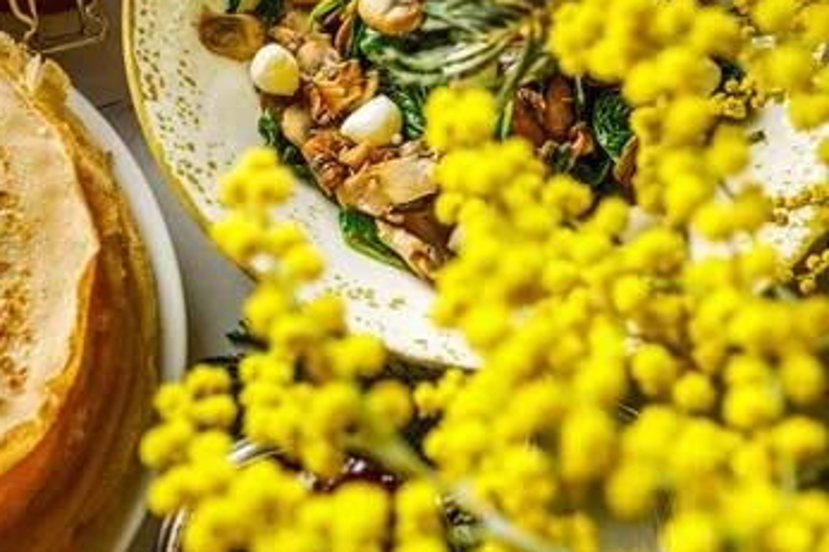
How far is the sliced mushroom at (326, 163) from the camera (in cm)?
77.1
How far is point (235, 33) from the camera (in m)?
0.80
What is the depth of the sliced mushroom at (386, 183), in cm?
76.0
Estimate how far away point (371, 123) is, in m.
0.77
